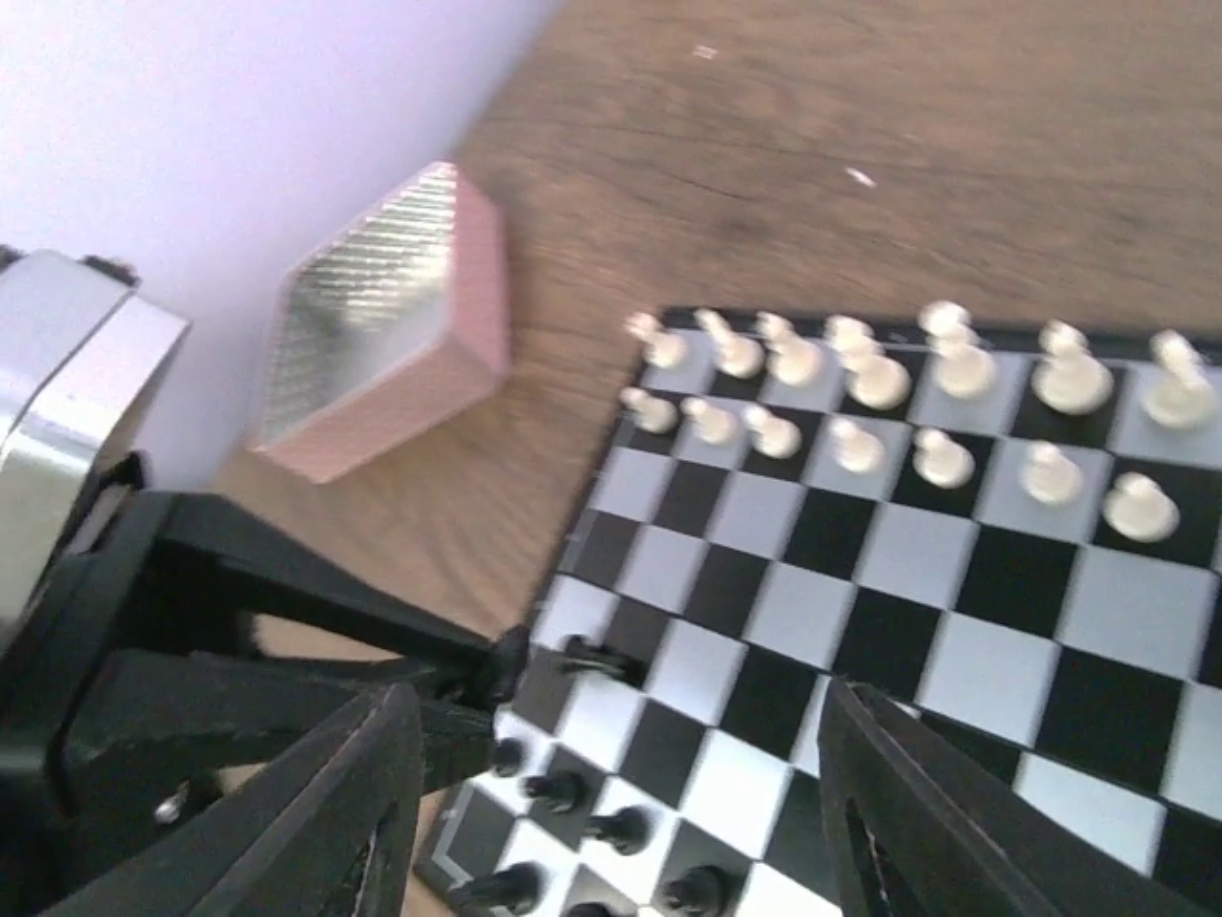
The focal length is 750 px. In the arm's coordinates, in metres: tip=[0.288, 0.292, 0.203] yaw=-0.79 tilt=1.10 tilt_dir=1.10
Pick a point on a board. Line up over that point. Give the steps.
Board: at (1051, 640)
Spot straight below the gripper: (925, 845)
Gap right in the image: about 0.047 m
Gap up in the image: about 0.052 m
Image right, in the arm's axes = (cos(yaw), sin(yaw)) = (cos(-0.79), sin(-0.79)) = (0.704, -0.710)
Image up, in the arm's axes = (-sin(yaw), cos(yaw)) = (0.710, 0.704)
Move = gap right * image right + gap up * image up = 0.047 * (0.704, -0.710) + 0.052 * (0.710, 0.704) = (0.070, 0.003) m
Goal = tip + move = (0.288, 0.292) + (0.070, 0.003) = (0.358, 0.295) m
Distance to move = sqrt(0.070^2 + 0.003^2) = 0.070 m
Lined up before moving (within 0.02 m)? 0.070 >= 0.02, so no
